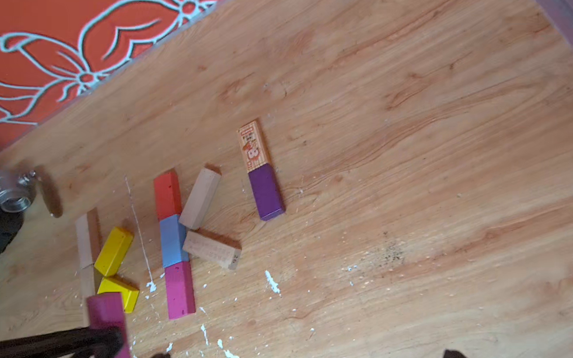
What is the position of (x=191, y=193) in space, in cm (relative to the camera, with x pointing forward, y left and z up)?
(40.3, 12.5, -1.9)

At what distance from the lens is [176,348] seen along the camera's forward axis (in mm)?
360

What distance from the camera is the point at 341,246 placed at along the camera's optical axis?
318 mm

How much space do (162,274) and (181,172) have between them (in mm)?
135

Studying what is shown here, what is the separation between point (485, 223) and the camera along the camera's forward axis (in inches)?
10.63

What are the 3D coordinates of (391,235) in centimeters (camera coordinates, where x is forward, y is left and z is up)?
(30.1, -11.3, -5.6)

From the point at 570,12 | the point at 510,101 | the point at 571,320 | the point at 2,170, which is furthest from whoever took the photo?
the point at 2,170

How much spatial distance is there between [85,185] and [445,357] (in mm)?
570

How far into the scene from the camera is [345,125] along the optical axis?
14.13 inches

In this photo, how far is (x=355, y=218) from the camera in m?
0.321

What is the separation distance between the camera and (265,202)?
1.161 ft

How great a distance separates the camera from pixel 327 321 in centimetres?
30.1

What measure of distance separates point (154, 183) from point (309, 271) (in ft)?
0.834

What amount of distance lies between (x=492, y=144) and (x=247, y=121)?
29.9 cm

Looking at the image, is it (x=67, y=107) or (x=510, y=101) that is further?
(x=67, y=107)

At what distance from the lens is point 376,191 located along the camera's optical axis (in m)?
0.321

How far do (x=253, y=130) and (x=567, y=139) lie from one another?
13.43 inches

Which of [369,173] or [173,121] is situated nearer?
[369,173]

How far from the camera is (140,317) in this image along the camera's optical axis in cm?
39.5

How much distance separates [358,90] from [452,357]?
324 millimetres

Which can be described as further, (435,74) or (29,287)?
(29,287)

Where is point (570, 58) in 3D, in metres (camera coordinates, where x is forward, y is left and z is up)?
(0.283, -0.288, 0.113)

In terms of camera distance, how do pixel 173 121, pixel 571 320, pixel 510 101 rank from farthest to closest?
pixel 173 121
pixel 510 101
pixel 571 320
